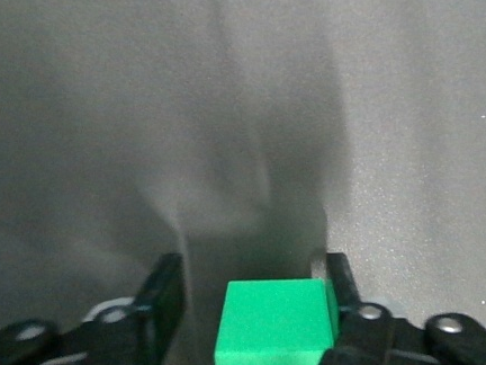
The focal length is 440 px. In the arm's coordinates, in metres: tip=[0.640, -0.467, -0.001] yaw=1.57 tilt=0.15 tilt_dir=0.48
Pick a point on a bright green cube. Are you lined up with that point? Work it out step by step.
Bright green cube: at (276, 332)
Where the gripper would land: (254, 295)
Gap right in the picture: about 0.006 m
Gap up in the picture: about 0.010 m (measured in the arm's xy plane; from this camera angle, the point appears below the landing spot)
Picture right, in the arm's axes = (cos(yaw), sin(yaw)) = (cos(1.57), sin(1.57)) = (0.001, 1.000)
Picture up, in the arm's axes = (-sin(yaw), cos(yaw)) = (-1.000, 0.001)
Move = gap right * picture right + gap up * picture up = 0.006 * (0.001, 1.000) + 0.010 * (-1.000, 0.001) = (-0.010, 0.006) m
Target = tip + move = (0.640, -0.467) + (-0.010, 0.006) = (0.630, -0.461) m
Length of the move = sqrt((-0.010)^2 + 0.006^2) = 0.012 m
Lined up (within 0.02 m)? 0.012 < 0.02, so yes
